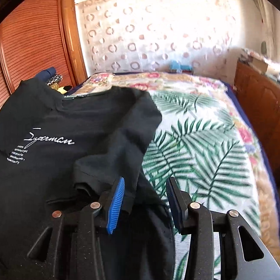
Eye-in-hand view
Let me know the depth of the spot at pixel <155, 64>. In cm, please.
169.4 cm

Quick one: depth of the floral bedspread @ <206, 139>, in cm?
17.0 cm

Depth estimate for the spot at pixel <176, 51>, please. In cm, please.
149.7 cm

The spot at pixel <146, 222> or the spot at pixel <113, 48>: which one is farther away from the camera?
the spot at pixel <113, 48>

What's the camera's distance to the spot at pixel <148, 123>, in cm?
19.4 cm

